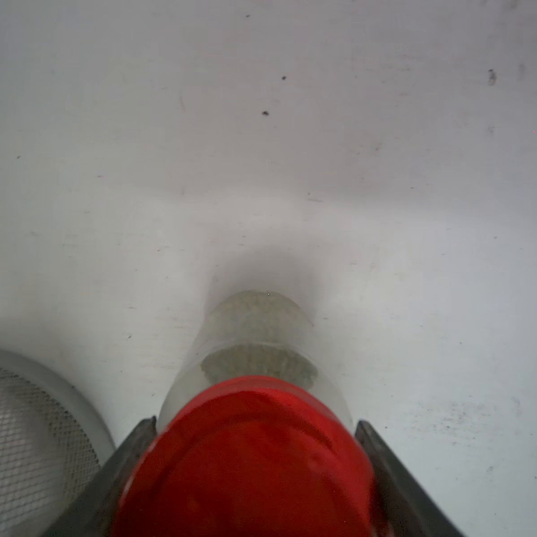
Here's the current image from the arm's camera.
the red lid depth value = 2.4 inches
